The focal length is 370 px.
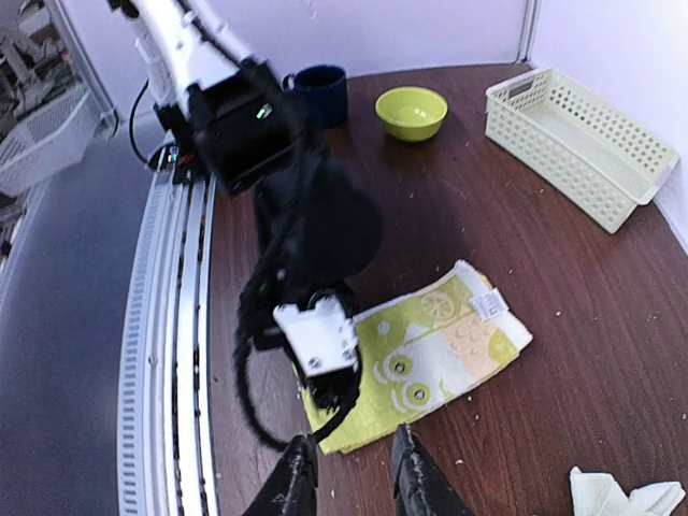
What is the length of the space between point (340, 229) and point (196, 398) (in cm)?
28.6

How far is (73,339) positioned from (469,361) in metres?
0.522

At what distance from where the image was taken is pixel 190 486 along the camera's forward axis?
30.7 cm

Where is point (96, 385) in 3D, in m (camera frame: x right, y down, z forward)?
(-0.327, 0.167, 0.372)

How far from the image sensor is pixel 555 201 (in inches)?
18.70

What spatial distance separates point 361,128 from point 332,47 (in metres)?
0.274

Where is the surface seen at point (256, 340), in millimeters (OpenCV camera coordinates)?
(-76, 69, 288)

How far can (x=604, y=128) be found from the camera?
515 mm

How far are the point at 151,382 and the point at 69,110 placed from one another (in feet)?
2.603

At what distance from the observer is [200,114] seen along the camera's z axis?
0.227 m

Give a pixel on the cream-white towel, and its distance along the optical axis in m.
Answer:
(615, 497), 0.239 m

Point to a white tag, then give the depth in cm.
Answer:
[486,304], 37.9 cm

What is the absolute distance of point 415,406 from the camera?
333 mm

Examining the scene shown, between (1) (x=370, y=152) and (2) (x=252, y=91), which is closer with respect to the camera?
(2) (x=252, y=91)

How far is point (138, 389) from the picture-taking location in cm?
36.8

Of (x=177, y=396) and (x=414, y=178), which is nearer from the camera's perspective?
(x=177, y=396)

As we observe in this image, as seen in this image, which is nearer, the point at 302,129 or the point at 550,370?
the point at 302,129

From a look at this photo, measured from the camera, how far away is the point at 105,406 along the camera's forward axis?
1.167ft

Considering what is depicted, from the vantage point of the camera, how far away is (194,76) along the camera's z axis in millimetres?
224
